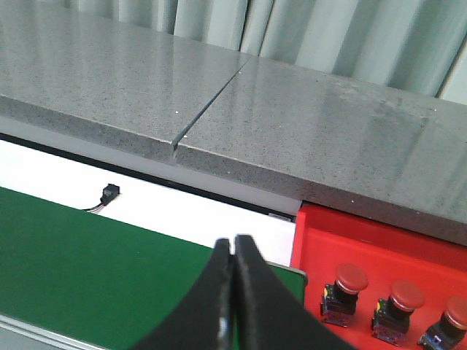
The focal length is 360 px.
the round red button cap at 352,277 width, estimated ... 0.037 m
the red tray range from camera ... 0.585 m
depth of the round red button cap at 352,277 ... 0.417 m
